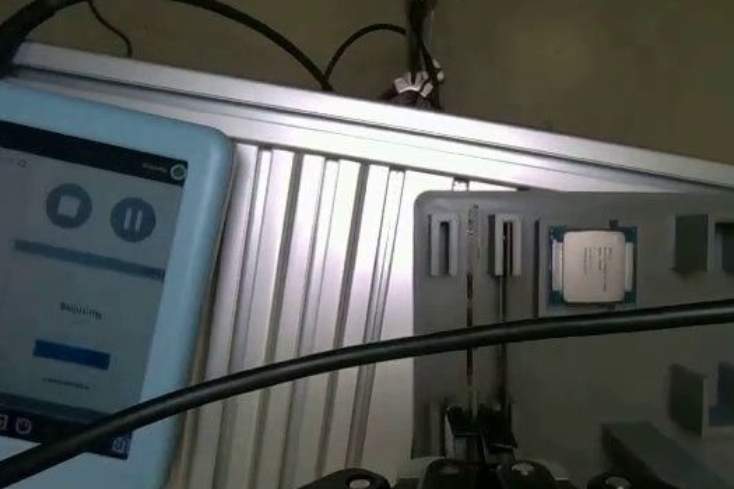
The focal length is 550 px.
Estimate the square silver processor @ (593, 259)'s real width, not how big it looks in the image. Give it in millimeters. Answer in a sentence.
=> The square silver processor @ (593, 259) is approximately 49 millimeters in width.
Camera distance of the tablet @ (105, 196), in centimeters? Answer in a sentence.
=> The distance between the lens and the tablet @ (105, 196) is 29.0 centimeters.
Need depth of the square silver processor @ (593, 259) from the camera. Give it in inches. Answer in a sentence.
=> The square silver processor @ (593, 259) sits 12.8 inches from the camera.
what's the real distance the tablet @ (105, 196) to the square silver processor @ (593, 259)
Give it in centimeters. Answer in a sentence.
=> Measured in 3D, the distance from the tablet @ (105, 196) to the square silver processor @ (593, 259) is 27.3 centimeters.
